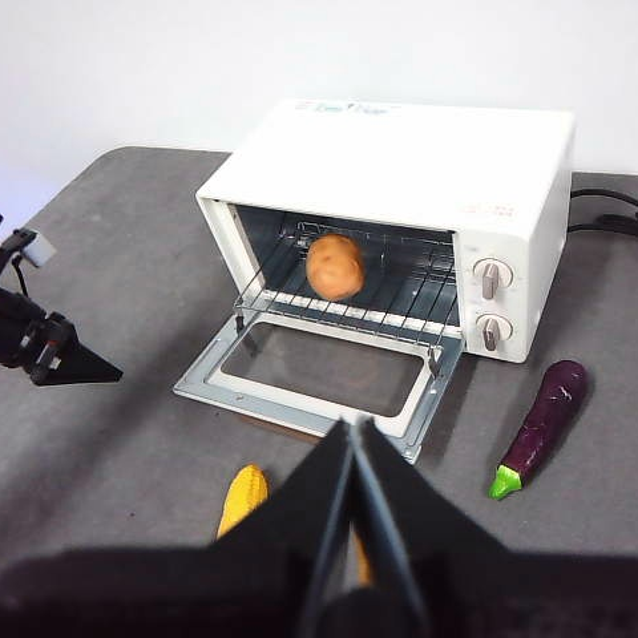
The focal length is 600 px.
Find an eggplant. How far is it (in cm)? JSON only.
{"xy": [562, 391], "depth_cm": 59.0}
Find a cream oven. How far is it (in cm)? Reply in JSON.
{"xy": [449, 196], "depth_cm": 56.5}
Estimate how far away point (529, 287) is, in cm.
56.9
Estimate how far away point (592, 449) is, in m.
0.588
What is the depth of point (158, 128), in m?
1.111
